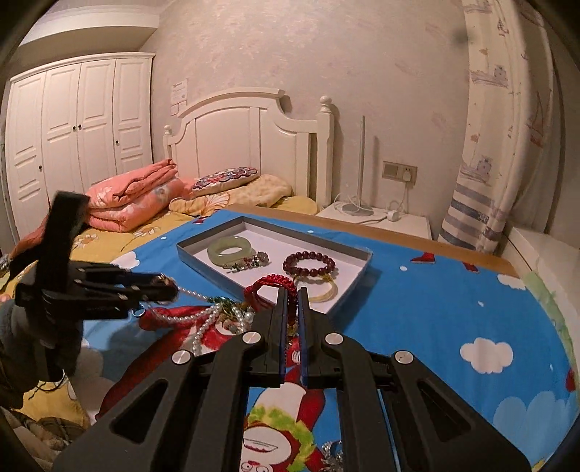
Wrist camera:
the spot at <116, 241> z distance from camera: 81.4 cm
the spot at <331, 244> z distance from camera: 36.7 cm
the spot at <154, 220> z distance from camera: 102.9 cm
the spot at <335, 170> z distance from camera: 112.6 cm
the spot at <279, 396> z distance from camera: 16.4 cm
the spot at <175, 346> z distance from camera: 20.5 cm
